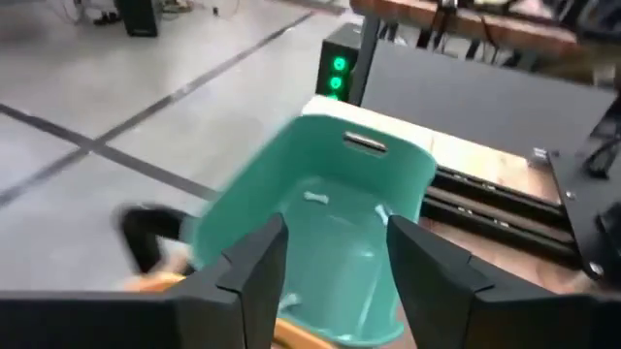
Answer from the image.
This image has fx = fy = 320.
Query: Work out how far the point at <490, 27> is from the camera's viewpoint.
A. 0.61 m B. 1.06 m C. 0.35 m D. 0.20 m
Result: B.
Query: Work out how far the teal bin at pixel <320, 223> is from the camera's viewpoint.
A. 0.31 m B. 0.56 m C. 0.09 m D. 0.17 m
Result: A.
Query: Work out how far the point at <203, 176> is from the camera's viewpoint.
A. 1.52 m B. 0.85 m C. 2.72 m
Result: A.
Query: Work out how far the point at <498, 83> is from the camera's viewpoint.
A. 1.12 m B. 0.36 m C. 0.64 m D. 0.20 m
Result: A.
